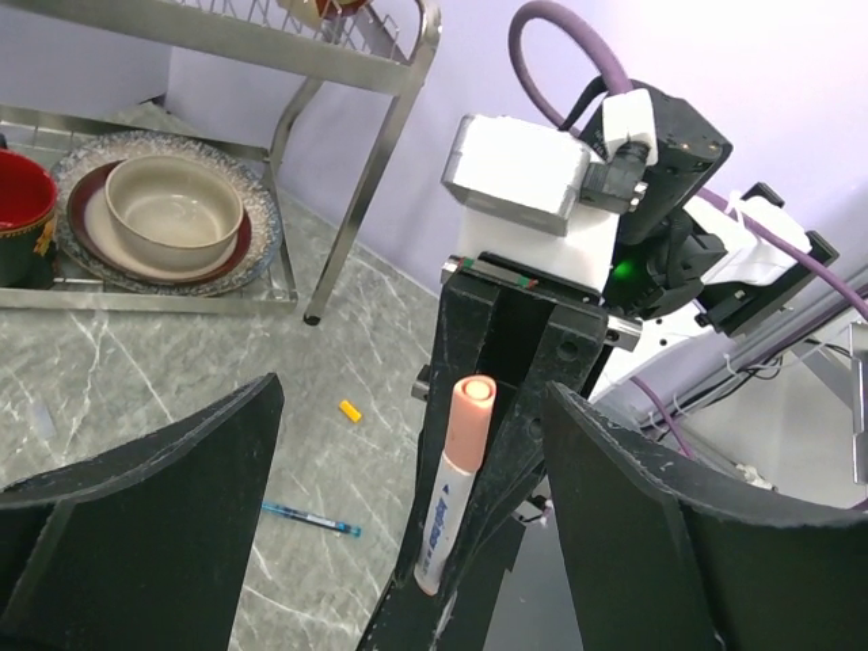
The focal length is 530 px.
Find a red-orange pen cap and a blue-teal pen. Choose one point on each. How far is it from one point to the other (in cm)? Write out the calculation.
Red-orange pen cap: pixel (475, 392), depth ≈ 15.0 cm
Blue-teal pen: pixel (293, 514), depth ≈ 54.7 cm
Offset across the image ≈ 23.3 cm
Depth offset = 54.7 - 15.0 = 39.7 cm
Total distance = √(offset across the image² + depth offset²) = √(23.3² + 39.7²) = 46.0 cm
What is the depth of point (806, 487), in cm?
98.2
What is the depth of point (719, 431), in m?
0.97
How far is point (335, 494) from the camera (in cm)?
58.6
